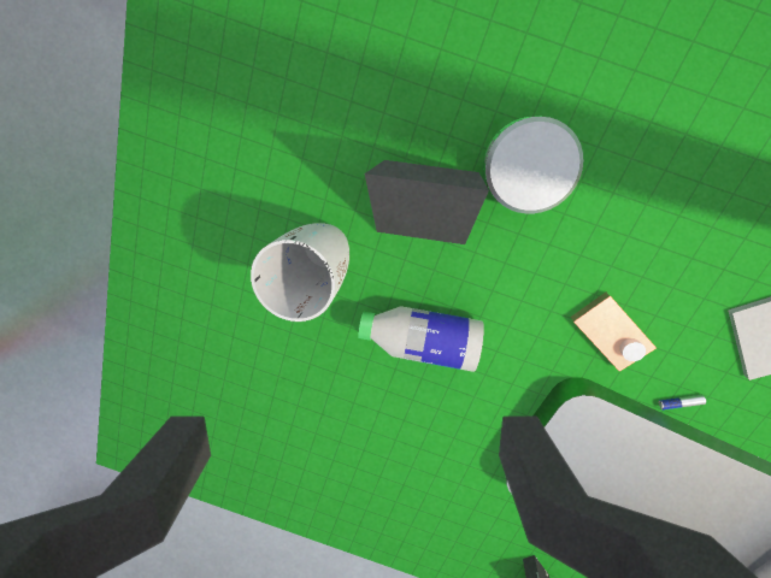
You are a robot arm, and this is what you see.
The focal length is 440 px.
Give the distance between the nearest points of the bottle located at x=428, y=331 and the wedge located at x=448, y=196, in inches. 3
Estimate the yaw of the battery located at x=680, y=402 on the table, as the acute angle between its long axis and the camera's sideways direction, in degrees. 16
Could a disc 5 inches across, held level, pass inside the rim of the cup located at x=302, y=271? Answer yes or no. no
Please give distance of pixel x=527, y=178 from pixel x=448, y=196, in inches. 4
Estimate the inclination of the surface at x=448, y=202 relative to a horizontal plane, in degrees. 57
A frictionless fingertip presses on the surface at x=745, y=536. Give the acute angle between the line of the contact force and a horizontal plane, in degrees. 90
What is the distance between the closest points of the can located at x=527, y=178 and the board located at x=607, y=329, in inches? 5
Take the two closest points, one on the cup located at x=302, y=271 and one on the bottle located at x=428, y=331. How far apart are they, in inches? 2
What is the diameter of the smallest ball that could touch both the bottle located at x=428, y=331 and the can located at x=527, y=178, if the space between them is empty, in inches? 5
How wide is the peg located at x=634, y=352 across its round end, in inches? 1
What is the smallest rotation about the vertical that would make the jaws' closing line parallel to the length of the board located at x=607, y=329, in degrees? 45
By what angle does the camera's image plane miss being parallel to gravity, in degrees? 67
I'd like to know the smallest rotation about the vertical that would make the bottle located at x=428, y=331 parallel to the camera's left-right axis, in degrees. 8
